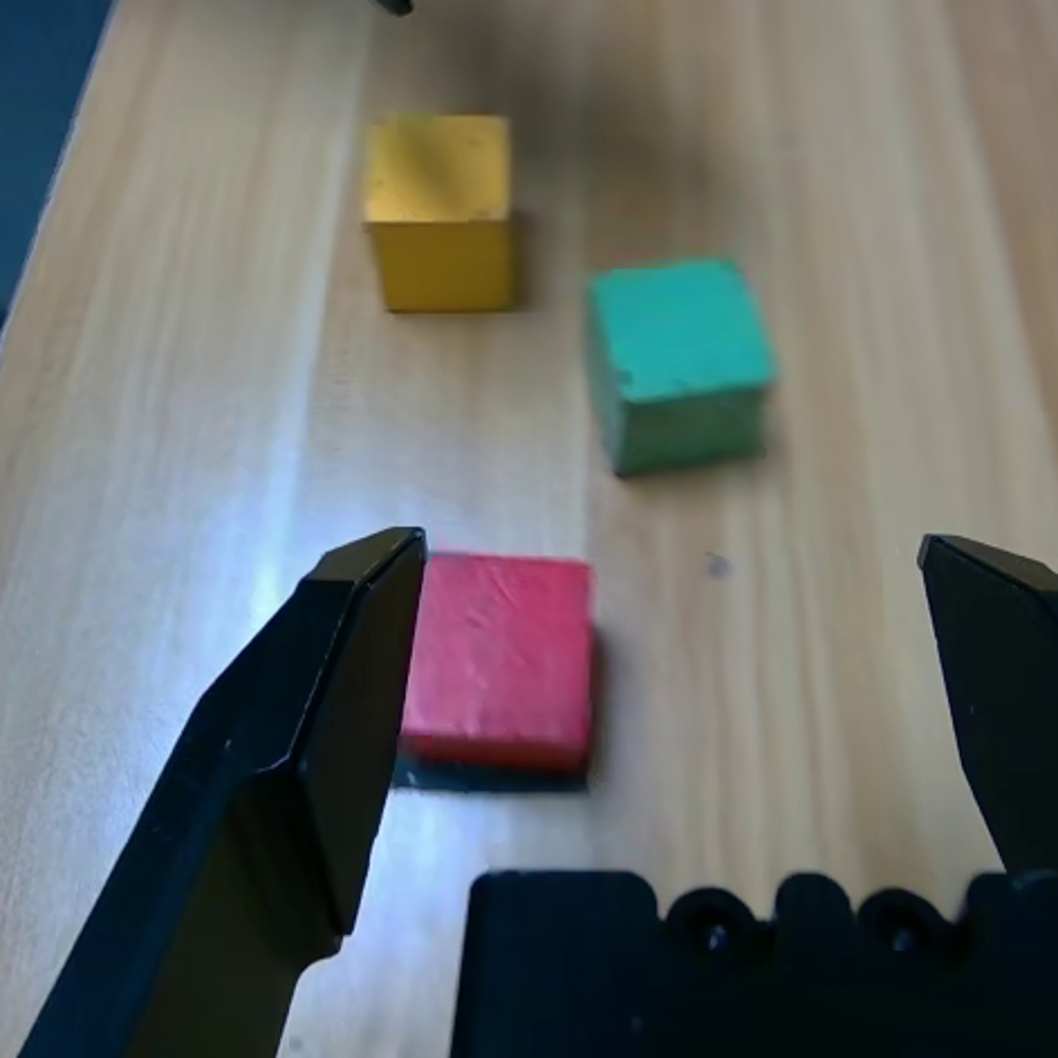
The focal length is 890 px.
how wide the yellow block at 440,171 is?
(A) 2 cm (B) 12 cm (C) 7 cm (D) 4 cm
D
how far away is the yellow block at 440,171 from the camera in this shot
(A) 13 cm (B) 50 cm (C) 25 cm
C
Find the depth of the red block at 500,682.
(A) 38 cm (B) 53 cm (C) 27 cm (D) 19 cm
D
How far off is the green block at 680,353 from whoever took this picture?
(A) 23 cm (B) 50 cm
A
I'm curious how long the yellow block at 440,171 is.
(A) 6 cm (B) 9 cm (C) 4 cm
A
